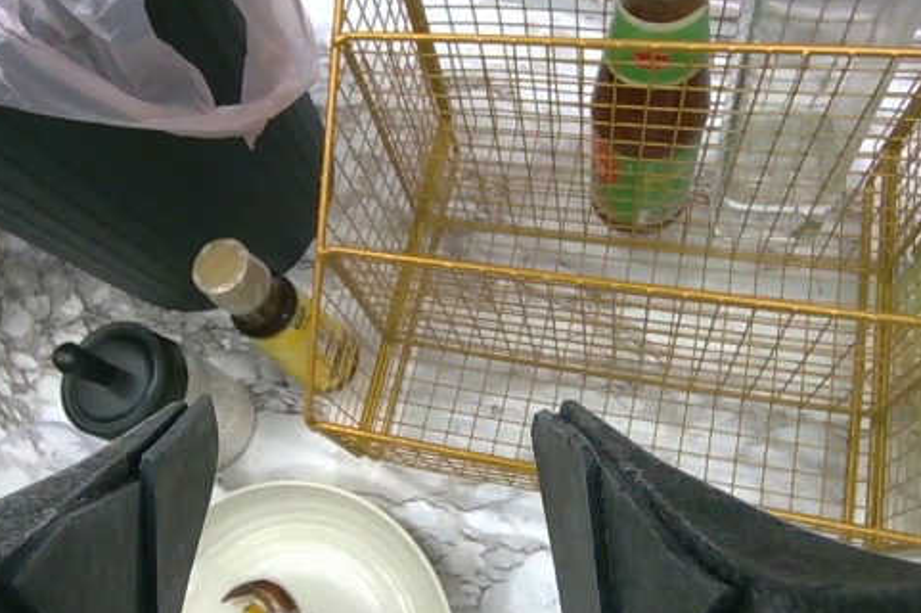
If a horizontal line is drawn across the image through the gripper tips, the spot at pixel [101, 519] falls below it.
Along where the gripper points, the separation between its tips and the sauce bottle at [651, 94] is 19.1 centimeters.
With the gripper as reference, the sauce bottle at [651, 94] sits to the right.
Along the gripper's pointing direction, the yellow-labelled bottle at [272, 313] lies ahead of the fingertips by 16.0 centimeters.
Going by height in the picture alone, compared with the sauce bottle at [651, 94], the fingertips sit lower.
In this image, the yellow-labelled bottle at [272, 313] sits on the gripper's left.
